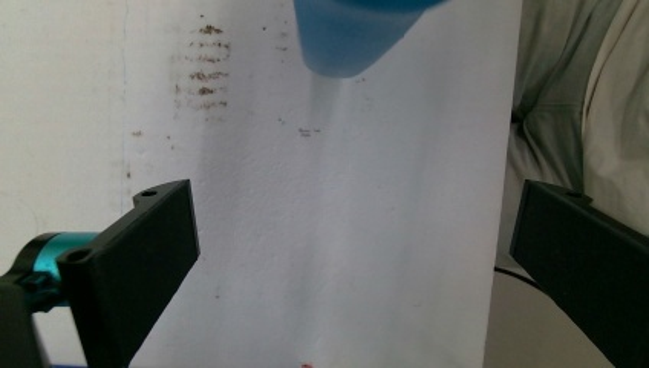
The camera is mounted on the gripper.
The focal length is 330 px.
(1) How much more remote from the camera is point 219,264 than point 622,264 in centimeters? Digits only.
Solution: 19.3
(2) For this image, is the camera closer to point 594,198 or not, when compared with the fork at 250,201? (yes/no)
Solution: no fork visible
